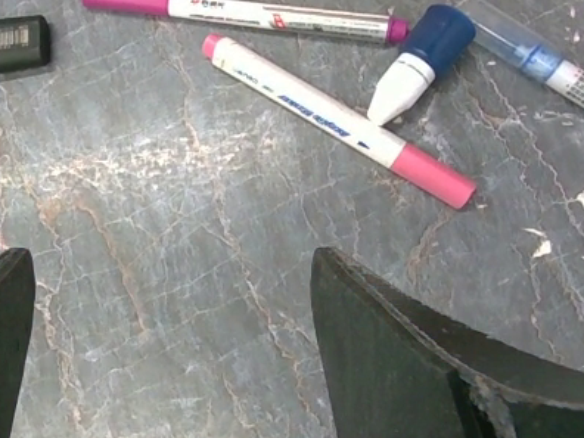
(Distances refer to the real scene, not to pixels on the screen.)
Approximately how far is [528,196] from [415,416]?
7.50 inches

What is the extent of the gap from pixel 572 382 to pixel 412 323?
0.083 feet

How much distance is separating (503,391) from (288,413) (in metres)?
0.191

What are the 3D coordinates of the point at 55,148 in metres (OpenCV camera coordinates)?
(-0.106, -0.032, 0.271)

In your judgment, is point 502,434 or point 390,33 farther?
point 390,33

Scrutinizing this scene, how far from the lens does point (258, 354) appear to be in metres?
0.257

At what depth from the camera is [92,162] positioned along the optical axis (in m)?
0.270

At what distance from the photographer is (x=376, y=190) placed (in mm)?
264

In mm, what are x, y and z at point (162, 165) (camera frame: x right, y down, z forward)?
(-56, -23, 268)

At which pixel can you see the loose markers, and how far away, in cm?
(338, 120), 25.9 cm

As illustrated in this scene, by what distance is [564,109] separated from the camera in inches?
10.49

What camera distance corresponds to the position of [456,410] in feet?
0.255

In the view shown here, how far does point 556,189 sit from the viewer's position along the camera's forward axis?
0.862ft

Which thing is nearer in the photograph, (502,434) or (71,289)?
(502,434)

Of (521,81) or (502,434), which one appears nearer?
(502,434)

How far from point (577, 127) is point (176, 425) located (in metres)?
0.195

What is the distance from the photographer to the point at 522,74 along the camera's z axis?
0.269 meters

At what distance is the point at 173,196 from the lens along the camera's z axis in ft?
0.875
